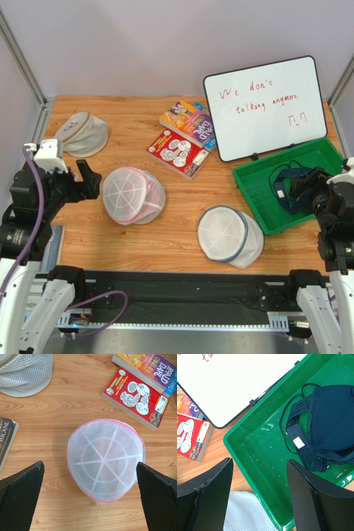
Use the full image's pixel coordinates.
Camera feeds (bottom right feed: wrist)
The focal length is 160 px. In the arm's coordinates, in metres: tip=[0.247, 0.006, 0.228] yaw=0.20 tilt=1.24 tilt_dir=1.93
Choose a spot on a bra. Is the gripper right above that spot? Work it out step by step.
Bra: pixel (351, 417)
Spot straight below the gripper: (302, 479)
Gap right in the picture ≈ 0.105 m
Gap up in the picture ≈ 0.100 m
Picture right, in the arm's axes = (cos(yaw), sin(yaw)) = (cos(0.20), sin(0.20)) = (0.980, 0.199)
Picture up, in the arm's axes = (-sin(yaw), cos(yaw)) = (-0.199, 0.980)
Move = gap right · picture right + gap up · picture up = 0.105 · (0.980, 0.199) + 0.100 · (-0.199, 0.980) = (0.083, 0.119) m
Goal = tip + move = (0.247, 0.006) + (0.083, 0.119) = (0.330, 0.125) m
Length of the move = √(0.083² + 0.119²) = 0.145 m
Lined up (within 0.02 m)? 0.145 ≥ 0.02, so no
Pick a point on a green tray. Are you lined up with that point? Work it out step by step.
Green tray: pixel (266, 450)
Spot straight below the gripper: (302, 479)
Gap right in the picture ≈ -0.081 m
Gap up in the picture ≈ 0.074 m
Picture right, in the arm's axes = (cos(yaw), sin(yaw)) = (cos(0.20), sin(0.20)) = (0.980, 0.199)
Picture up, in the arm's axes = (-sin(yaw), cos(yaw)) = (-0.199, 0.980)
Move = gap right · picture right + gap up · picture up = -0.081 · (0.980, 0.199) + 0.074 · (-0.199, 0.980) = (-0.094, 0.056) m
Goal = tip + move = (0.247, 0.006) + (-0.094, 0.056) = (0.153, 0.062) m
Length of the move = √((-0.094)² + 0.056²) = 0.109 m
Lined up (within 0.02 m)? 0.109 ≥ 0.02, so no
